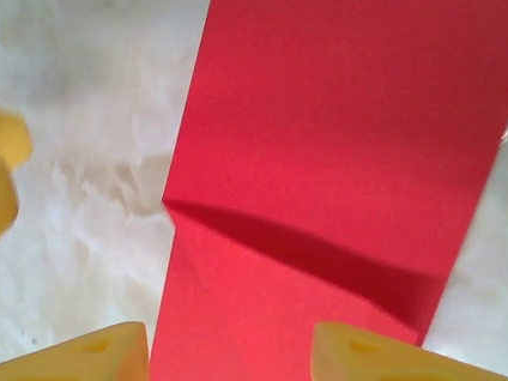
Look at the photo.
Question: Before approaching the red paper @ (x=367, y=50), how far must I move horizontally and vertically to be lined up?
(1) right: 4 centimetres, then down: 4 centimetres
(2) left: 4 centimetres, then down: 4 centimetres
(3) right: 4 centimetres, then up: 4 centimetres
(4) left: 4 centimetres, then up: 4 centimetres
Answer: (3) right: 4 centimetres, then up: 4 centimetres

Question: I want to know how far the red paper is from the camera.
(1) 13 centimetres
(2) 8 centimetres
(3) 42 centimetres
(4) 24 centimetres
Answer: (1) 13 centimetres

